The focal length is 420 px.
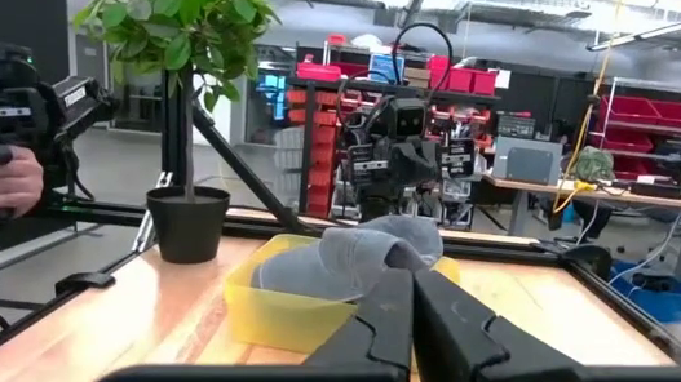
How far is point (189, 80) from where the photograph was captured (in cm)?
55.7

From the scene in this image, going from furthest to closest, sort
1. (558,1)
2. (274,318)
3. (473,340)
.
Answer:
(558,1) > (274,318) > (473,340)

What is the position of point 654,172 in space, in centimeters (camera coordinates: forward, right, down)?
(330.0, 264.7, -16.1)

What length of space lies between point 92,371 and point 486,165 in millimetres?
2084

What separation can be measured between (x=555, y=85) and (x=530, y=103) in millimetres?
253

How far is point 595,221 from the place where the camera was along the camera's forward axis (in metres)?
2.86

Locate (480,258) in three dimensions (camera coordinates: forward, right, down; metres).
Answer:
(0.719, 0.249, 0.121)

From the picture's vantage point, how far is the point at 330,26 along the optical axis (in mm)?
4514

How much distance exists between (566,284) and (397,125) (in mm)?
376

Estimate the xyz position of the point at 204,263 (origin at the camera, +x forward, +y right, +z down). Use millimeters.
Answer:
(616, -196, 107)

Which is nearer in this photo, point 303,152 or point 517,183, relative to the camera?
point 517,183

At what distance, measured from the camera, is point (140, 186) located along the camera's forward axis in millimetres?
3421

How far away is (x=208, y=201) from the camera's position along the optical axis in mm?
599

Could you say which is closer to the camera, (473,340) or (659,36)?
(473,340)

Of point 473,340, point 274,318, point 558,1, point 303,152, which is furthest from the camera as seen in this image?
point 558,1

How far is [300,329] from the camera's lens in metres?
0.40

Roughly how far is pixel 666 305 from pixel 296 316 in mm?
2489

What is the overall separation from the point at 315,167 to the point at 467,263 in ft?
6.06

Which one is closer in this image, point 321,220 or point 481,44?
point 321,220

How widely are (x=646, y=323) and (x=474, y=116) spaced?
1.68 meters

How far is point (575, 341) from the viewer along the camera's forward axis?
1.542ft

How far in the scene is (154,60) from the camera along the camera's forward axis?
503 millimetres

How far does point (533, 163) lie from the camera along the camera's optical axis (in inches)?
79.60
